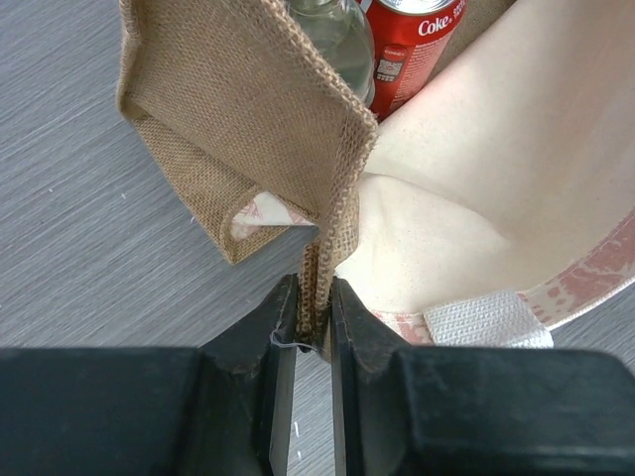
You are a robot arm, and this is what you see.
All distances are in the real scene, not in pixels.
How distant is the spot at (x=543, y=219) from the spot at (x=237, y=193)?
Approx. 156 mm
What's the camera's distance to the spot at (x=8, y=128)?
Approx. 290 mm
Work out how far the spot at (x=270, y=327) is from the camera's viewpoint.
Approx. 92 mm
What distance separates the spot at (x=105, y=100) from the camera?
Approx. 293 mm
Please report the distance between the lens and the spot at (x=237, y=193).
Approx. 209 mm
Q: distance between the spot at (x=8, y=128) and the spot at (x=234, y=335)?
Approx. 313 mm
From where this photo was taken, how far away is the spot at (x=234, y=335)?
Approx. 87 mm
